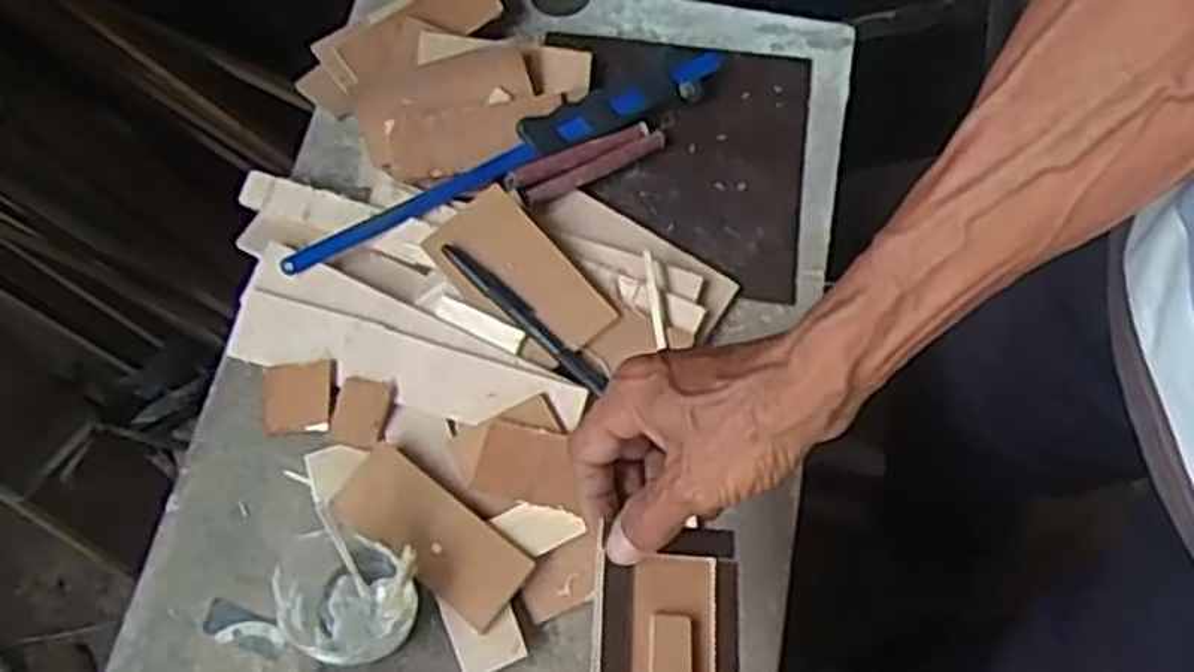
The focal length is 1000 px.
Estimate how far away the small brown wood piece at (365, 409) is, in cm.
57.4
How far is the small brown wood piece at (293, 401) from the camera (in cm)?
58.1
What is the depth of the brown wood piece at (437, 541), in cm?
53.6
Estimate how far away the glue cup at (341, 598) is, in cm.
52.4
